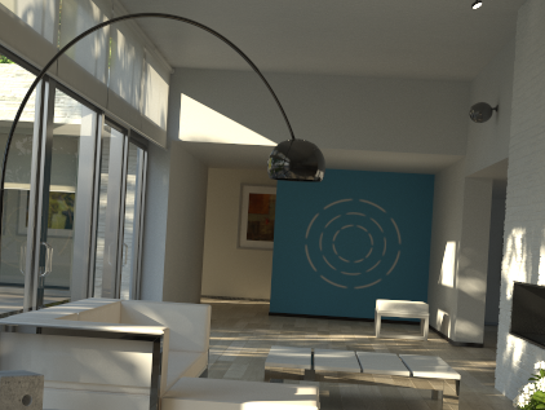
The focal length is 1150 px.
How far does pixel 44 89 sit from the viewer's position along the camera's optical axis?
7627mm

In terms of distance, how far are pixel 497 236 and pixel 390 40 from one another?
743 centimetres

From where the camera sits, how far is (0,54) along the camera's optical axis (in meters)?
6.60

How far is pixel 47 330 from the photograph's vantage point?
15.9ft

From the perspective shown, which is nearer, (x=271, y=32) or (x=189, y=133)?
(x=271, y=32)

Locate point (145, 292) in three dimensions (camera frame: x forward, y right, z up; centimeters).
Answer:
(1342, -150, -103)

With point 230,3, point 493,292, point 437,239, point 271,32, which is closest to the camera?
point 230,3

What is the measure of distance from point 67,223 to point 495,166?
4.75m

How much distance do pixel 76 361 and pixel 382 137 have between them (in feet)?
29.0

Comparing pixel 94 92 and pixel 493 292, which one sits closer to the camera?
pixel 94 92

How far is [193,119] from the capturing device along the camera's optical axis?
13470 millimetres

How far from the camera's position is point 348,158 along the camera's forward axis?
48.3ft

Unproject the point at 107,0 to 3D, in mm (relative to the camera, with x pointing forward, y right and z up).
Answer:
(9399, -1351, 1670)

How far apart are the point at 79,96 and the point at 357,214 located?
8526mm

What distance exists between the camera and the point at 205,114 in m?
13.5

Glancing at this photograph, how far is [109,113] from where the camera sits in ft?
31.7

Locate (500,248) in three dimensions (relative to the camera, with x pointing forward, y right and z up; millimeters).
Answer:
(17770, 3502, -680)

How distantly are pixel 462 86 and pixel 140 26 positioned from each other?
4221 mm

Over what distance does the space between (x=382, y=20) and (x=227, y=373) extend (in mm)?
3363

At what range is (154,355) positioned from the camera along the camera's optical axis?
15.8ft

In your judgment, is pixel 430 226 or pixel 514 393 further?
pixel 430 226

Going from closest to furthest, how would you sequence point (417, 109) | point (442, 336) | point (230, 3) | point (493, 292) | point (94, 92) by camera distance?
point (94, 92) < point (230, 3) < point (417, 109) < point (442, 336) < point (493, 292)

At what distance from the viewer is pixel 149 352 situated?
4900mm
